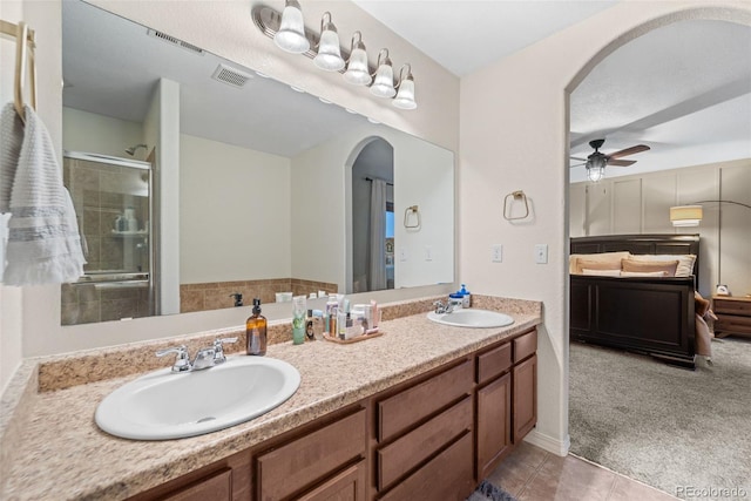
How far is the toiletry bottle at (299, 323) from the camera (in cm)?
138.4
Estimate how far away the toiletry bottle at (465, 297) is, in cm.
224.2
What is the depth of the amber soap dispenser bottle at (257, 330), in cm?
121.1
